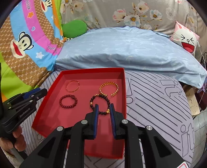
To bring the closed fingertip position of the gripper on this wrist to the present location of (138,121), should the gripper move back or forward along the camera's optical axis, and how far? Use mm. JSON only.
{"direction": "forward", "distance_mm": 43}

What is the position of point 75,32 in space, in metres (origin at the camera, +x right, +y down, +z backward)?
(-0.344, -0.668, -0.768)

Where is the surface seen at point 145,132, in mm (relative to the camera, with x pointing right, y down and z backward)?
(41, 45, -62)

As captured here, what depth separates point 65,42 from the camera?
68.9 centimetres

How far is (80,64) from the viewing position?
0.417 m

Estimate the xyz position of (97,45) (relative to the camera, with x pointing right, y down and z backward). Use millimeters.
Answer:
(-41, -259, -452)

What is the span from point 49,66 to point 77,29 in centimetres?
69.9

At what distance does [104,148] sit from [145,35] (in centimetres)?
85.7

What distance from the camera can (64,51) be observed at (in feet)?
1.572

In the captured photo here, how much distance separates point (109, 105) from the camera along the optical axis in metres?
0.210

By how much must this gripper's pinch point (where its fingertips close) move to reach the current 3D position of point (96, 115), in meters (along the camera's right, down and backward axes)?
(-0.009, -0.003, 0.038)

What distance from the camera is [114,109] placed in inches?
4.15

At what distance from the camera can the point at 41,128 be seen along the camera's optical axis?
0.558 ft

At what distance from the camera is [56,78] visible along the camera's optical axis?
0.853 ft

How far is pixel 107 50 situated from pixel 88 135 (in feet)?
1.277

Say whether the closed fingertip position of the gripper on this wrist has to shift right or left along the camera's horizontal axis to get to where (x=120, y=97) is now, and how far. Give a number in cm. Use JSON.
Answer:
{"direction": "right", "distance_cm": 4.6}

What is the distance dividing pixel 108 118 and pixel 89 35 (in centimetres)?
85.2

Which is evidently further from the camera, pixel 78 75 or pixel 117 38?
pixel 117 38

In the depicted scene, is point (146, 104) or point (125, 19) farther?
point (125, 19)

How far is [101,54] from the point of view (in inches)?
14.38

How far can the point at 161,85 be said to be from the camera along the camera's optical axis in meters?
0.231

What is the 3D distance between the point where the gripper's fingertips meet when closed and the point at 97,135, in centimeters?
8.6

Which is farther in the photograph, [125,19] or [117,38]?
[125,19]

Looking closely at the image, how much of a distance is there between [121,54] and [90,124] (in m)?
0.344

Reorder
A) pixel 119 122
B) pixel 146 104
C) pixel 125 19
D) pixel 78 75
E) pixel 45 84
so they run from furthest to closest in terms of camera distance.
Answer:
pixel 125 19 → pixel 45 84 → pixel 78 75 → pixel 146 104 → pixel 119 122

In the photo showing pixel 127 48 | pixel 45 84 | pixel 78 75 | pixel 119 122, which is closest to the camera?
pixel 119 122

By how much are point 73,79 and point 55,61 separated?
0.260 m
